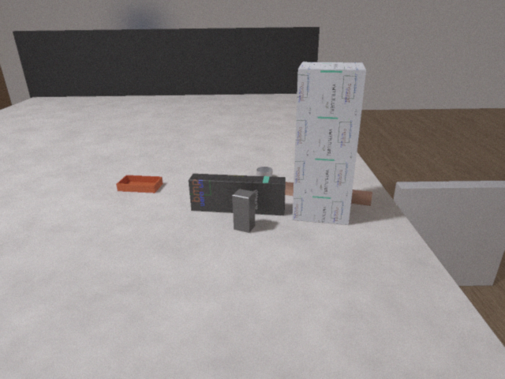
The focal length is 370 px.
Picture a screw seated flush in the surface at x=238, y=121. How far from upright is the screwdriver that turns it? 0 deg
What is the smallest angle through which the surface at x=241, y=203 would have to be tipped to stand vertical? 0 deg
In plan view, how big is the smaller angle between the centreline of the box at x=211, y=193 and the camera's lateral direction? 7 deg
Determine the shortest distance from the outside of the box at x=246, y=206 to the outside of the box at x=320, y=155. 2 inches
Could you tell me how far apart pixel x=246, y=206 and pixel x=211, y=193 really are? 3 inches
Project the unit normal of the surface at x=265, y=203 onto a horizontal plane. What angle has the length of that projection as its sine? 90 deg
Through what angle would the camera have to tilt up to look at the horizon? 26 deg
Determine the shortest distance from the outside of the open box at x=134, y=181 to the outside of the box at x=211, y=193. 3 inches
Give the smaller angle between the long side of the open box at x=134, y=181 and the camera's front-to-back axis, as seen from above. 82 deg
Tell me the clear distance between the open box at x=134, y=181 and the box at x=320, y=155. 10 inches
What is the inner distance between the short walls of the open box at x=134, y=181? 3 inches
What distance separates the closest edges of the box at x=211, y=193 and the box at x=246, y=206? 1 inch
